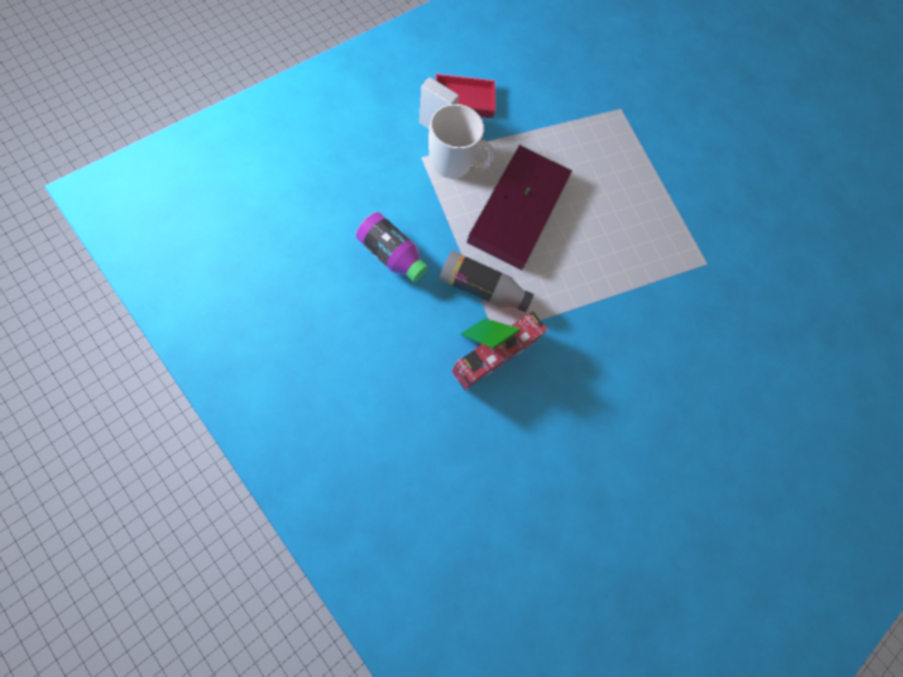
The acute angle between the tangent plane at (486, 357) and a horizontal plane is 0°.
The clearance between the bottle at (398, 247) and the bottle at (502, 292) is 2.2 centimetres.
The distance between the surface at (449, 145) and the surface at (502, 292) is 22.6 centimetres.
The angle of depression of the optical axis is 71°.
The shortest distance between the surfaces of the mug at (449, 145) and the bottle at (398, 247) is 12.3 centimetres.
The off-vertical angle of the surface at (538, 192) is 89°.
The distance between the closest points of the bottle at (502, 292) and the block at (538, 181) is 3.2 centimetres.
